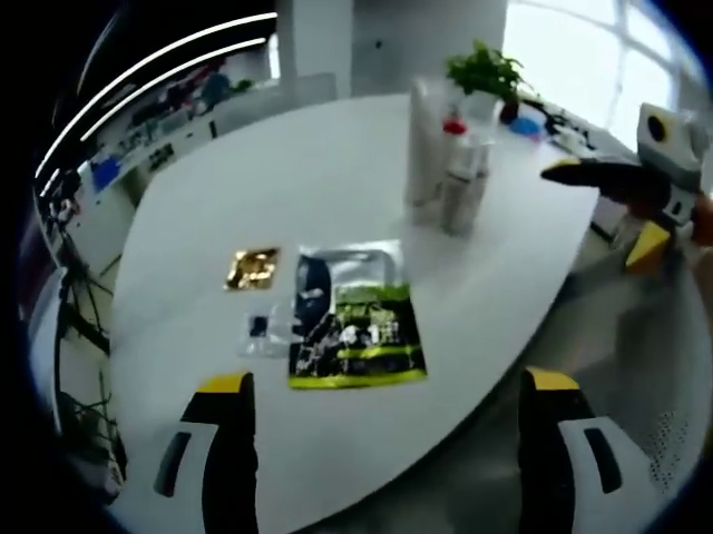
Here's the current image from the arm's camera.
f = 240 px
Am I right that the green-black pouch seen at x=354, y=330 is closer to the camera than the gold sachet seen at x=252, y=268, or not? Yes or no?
yes
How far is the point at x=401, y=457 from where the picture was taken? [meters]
about 0.138 meters
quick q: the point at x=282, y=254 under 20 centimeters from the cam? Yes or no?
no
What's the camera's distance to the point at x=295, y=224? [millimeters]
about 304 millimeters
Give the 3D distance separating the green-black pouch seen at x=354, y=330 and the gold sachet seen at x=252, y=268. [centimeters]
about 15.0 centimeters
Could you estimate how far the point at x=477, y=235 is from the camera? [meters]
about 0.290 meters
